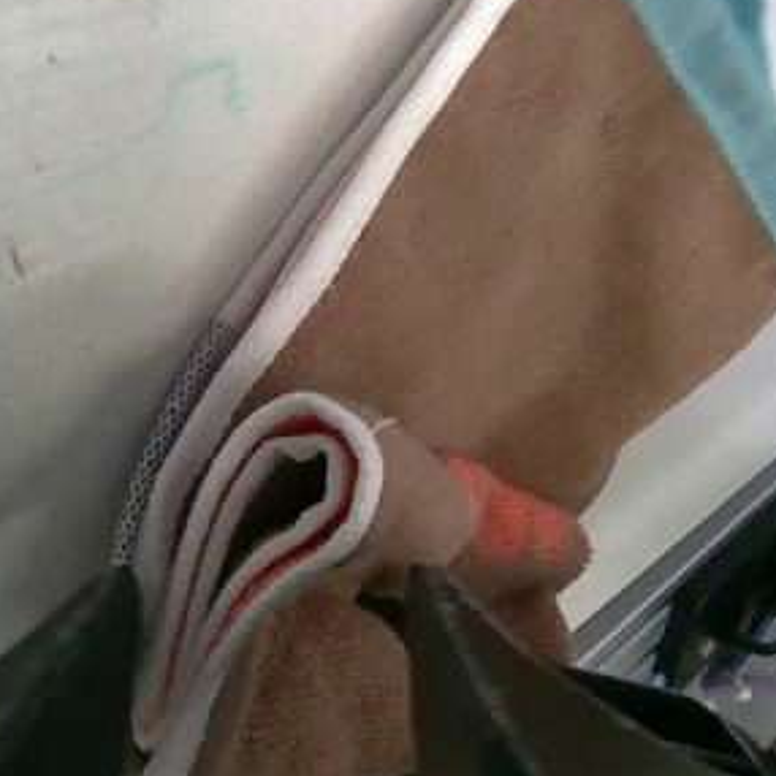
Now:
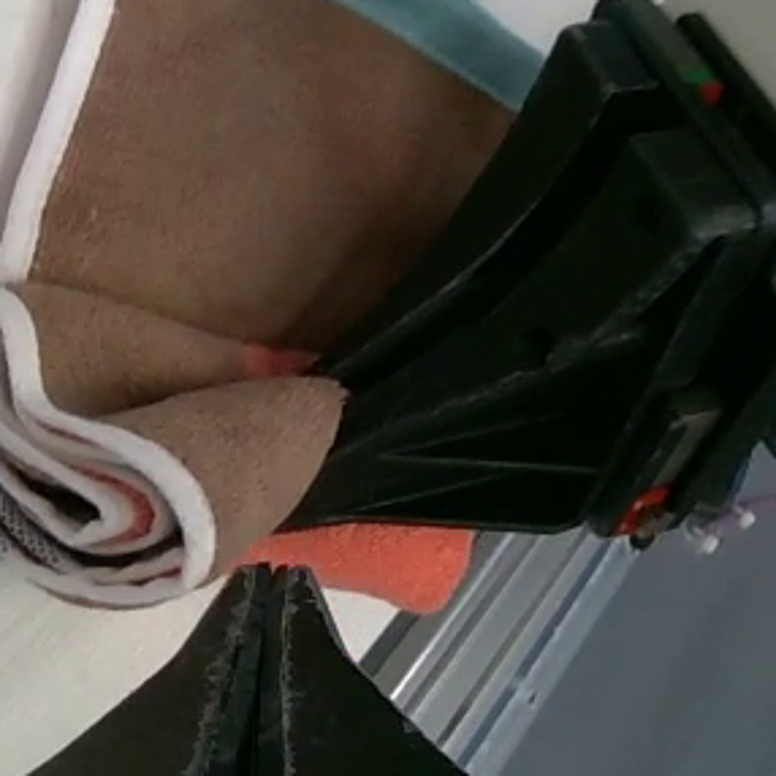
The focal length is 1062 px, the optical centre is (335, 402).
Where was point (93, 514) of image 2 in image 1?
moved
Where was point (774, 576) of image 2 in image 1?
hidden
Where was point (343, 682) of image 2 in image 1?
on the gripper
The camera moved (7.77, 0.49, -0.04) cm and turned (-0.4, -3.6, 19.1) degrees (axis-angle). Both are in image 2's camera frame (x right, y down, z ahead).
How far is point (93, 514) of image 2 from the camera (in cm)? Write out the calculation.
In image 1: it moved, so can't triangulate
Depth ≈ 18.2 cm
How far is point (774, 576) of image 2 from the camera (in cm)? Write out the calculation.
In image 1: hidden, so can't triangulate
Depth ≈ 64.6 cm
